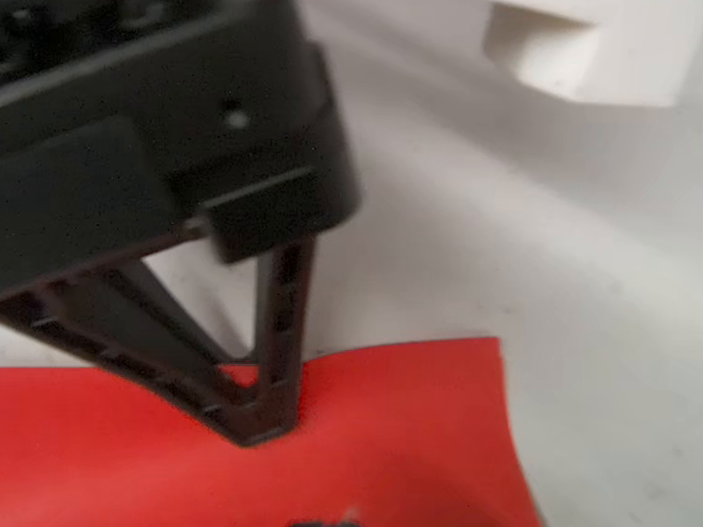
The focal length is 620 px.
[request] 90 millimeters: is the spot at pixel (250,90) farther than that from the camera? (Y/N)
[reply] N
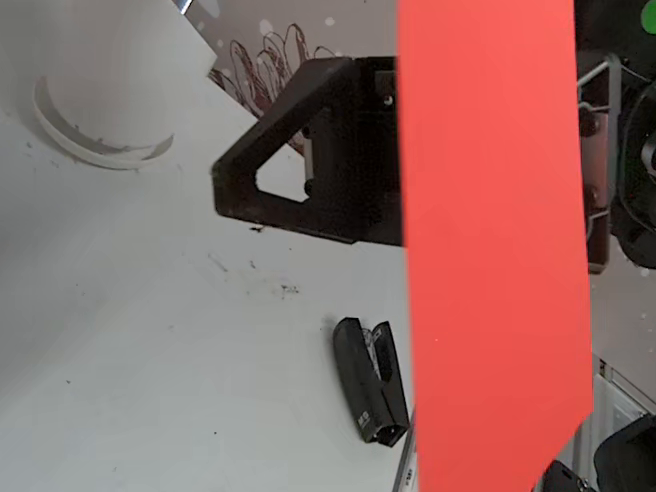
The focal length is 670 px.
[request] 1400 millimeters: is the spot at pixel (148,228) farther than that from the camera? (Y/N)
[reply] N
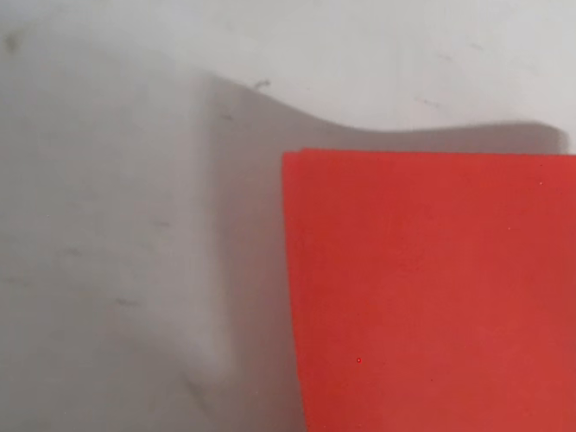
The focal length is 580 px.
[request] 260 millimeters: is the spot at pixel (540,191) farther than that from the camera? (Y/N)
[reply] N
